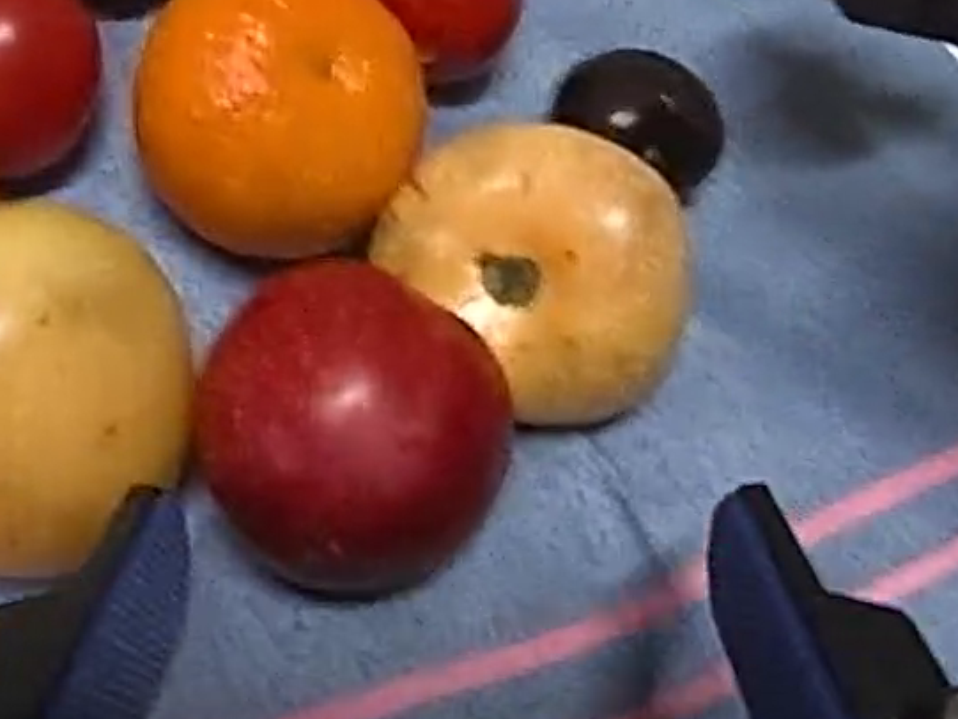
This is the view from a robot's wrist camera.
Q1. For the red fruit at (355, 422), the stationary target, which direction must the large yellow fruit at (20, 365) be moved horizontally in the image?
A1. Right.

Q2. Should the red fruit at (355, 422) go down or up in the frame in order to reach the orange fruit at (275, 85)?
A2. Up.

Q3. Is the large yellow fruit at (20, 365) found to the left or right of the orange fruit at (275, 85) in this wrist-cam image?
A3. Left.

